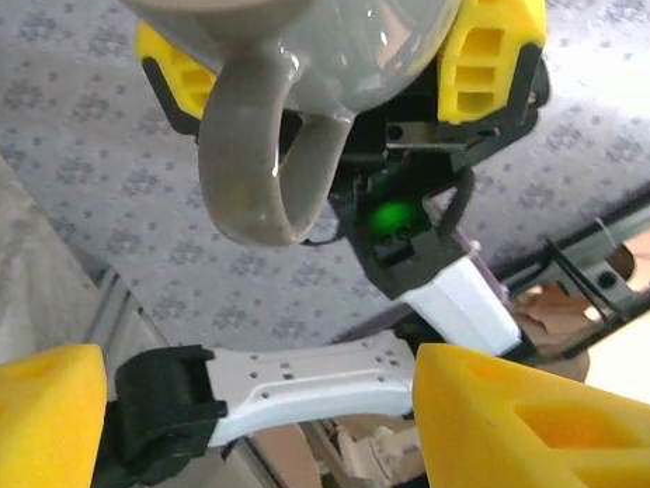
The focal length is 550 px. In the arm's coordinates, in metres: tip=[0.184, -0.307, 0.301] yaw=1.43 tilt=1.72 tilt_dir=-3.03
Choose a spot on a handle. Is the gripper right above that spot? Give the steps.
Handle: at (264, 201)
Spot straight below the gripper: below the picture
Gap right in the picture: about -0.024 m
Gap up in the picture: about 0.001 m
Picture right, in the arm's axes = (cos(yaw), sin(yaw)) = (cos(1.43), sin(1.43)) = (0.140, 0.990)
Picture up, in the arm's axes = (-sin(yaw), cos(yaw)) = (-0.990, 0.140)
Move = gap right * picture right + gap up * picture up = -0.024 * (0.140, 0.990) + 0.001 * (-0.990, 0.140) = (-0.004, -0.024) m
Goal = tip + move = (0.184, -0.307) + (-0.004, -0.024) = (0.180, -0.331) m
Distance to move = sqrt((-0.004)^2 + (-0.024)^2) = 0.024 m
Lined up (within 0.02 m)? 0.024 >= 0.02, so no
